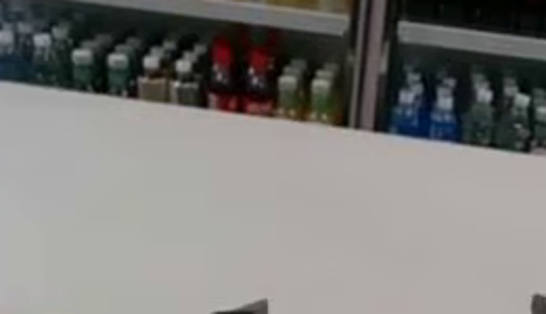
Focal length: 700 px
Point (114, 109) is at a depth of 0.668m.
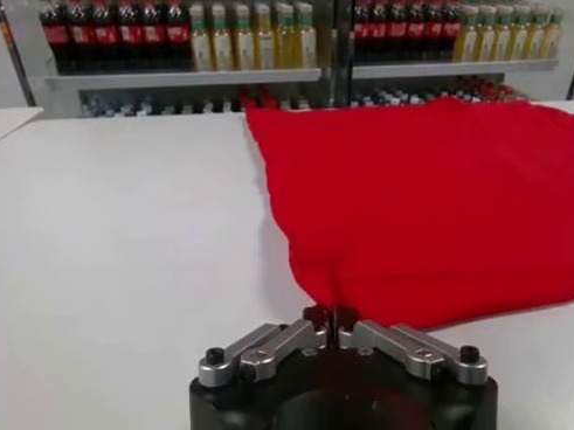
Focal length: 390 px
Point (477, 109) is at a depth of 0.605m.
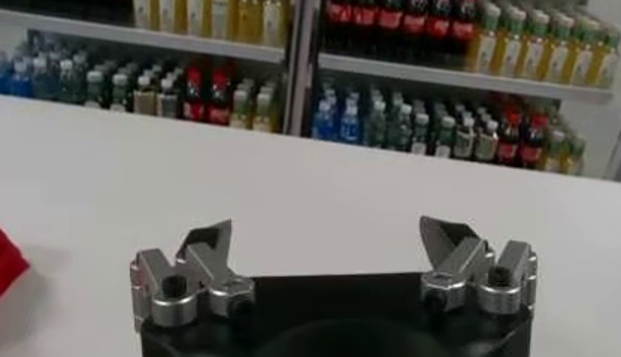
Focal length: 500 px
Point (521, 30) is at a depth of 1.360m.
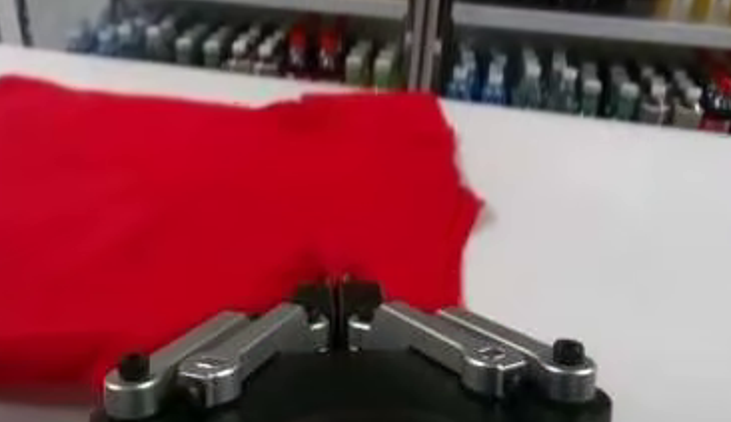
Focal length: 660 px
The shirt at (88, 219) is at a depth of 0.472m.
